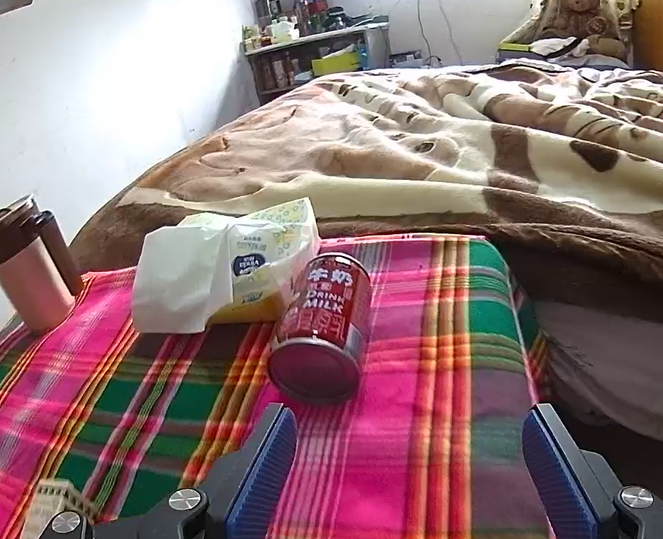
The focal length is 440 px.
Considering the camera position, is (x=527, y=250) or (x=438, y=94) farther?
(x=438, y=94)

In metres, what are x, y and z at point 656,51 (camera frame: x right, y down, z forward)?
(1.507, -1.128, 1.488)

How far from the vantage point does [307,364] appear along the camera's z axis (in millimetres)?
224

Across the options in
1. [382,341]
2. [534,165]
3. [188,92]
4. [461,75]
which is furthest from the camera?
[188,92]

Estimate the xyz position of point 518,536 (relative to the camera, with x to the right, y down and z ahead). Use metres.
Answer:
(0.075, 0.112, 0.145)

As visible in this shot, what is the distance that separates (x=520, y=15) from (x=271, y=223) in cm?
245.2

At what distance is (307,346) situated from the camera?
21.7cm

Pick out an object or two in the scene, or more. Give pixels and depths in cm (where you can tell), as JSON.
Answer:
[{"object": "red milk can", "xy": [321, 326], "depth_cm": 22.3}, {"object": "box", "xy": [56, 506]}, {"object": "brown blanket", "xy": [556, 176], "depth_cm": 54.1}]

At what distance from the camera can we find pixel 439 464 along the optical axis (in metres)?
0.187

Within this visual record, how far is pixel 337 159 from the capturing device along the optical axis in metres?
0.737

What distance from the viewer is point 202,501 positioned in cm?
7.6

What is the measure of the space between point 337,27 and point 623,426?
2.368 metres

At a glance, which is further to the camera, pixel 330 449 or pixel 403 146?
pixel 403 146

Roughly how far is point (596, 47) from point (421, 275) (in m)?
2.208

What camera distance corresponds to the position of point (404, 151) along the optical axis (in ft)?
2.315

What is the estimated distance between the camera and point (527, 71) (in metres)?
1.208

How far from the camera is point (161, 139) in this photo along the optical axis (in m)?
1.722

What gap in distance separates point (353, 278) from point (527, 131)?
51.1 cm
